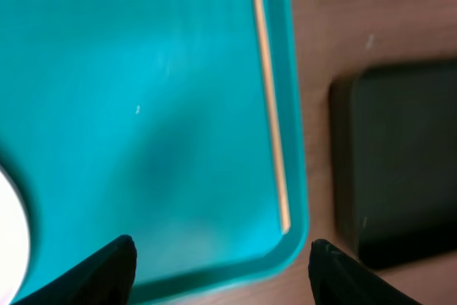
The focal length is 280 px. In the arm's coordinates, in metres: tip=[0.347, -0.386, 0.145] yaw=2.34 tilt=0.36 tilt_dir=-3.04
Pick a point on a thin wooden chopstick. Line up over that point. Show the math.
Thin wooden chopstick: at (272, 127)
Spot straight below the gripper: (184, 164)
Error right in the image ≈ 0.078 m
Error up in the image ≈ 0.032 m
Image right, in the arm's axes = (cos(yaw), sin(yaw)) = (cos(2.34), sin(2.34)) = (-0.696, 0.718)
Image up, in the arm's axes = (-sin(yaw), cos(yaw)) = (-0.718, -0.696)
Move = error right · image right + error up · image up = 0.078 · (-0.696, 0.718) + 0.032 · (-0.718, -0.696) = (-0.077, 0.034) m
New position = tip + move = (0.347, -0.386) + (-0.077, 0.034) = (0.270, -0.352) m
Length of the move = √((-0.077)² + 0.034²) = 0.084 m
Already lined up (within 0.02 m)? 0.084 ≥ 0.02, so no
